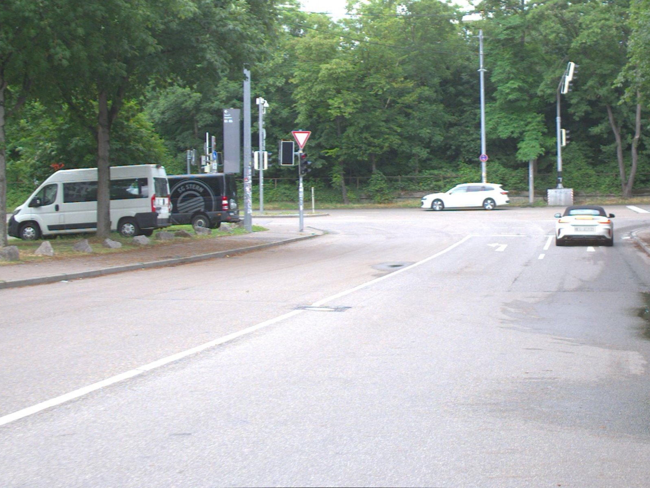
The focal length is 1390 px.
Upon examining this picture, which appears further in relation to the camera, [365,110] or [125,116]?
[365,110]

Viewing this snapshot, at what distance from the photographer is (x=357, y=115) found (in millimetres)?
77414

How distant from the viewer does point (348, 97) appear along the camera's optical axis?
257 feet

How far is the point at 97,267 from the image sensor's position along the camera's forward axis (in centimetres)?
3059

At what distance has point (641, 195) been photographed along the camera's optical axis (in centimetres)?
7951

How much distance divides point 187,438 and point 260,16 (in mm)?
32584

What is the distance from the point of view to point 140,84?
4176 cm

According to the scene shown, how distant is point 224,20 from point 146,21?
15.6 ft

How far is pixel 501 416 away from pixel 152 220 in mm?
36805

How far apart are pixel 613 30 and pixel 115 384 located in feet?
220

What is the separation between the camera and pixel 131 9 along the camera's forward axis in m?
33.2

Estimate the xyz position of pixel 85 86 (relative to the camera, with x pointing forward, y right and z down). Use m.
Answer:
(37.46, -6.46, -4.21)

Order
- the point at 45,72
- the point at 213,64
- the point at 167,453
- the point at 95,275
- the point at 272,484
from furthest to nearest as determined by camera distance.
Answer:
the point at 213,64 → the point at 45,72 → the point at 95,275 → the point at 167,453 → the point at 272,484

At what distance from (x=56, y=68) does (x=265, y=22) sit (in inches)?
327

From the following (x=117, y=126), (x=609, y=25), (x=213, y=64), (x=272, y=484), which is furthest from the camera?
(x=609, y=25)

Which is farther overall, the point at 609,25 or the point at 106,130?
the point at 609,25

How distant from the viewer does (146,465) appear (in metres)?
8.33

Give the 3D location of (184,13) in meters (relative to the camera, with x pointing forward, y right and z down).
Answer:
(34.67, -3.50, -5.71)

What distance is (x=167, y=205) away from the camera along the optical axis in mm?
46399

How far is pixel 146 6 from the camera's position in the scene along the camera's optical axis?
33.7m

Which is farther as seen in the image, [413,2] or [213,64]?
[413,2]

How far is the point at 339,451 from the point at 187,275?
20924 millimetres

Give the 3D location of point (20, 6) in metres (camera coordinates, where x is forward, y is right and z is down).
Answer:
(32.87, -7.21, -5.58)
